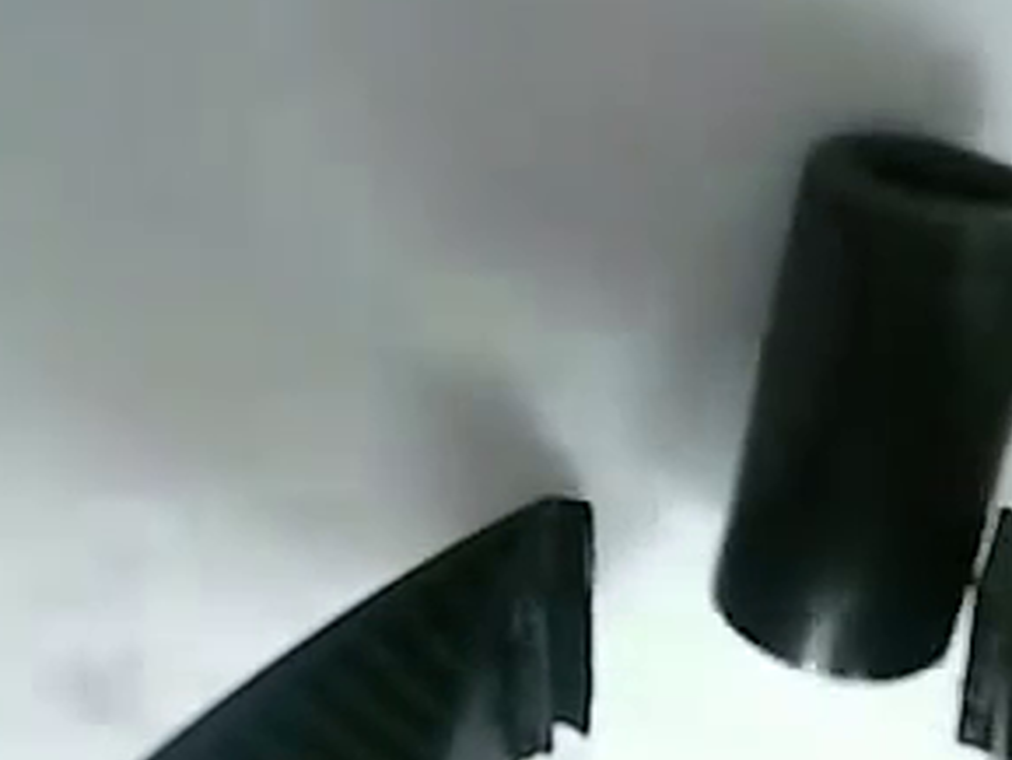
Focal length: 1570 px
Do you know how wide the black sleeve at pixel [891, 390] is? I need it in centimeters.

My estimate is 1.8 cm.

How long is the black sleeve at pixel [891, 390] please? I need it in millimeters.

Probably 38 mm.

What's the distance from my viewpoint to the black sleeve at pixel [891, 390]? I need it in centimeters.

I'd estimate 10.4 cm.

